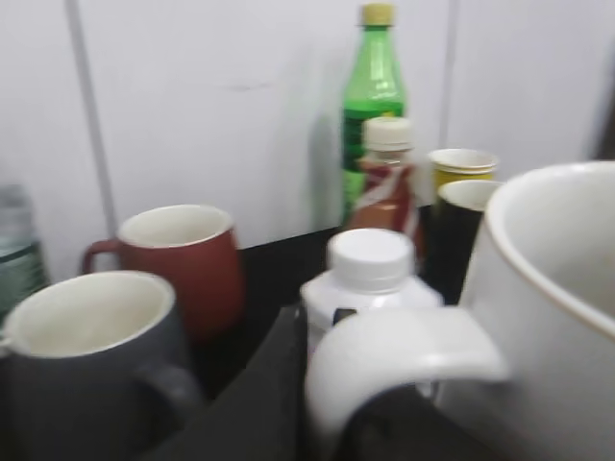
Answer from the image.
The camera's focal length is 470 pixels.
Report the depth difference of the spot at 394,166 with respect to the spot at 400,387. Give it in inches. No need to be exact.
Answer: 10
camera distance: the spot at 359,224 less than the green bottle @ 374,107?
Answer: Yes
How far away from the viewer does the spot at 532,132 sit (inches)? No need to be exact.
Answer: 26
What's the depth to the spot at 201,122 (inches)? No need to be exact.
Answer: 17
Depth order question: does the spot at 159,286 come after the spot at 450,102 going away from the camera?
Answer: No
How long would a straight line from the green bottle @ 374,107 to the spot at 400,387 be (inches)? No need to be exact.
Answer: 14
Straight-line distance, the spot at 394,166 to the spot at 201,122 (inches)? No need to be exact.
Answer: 8
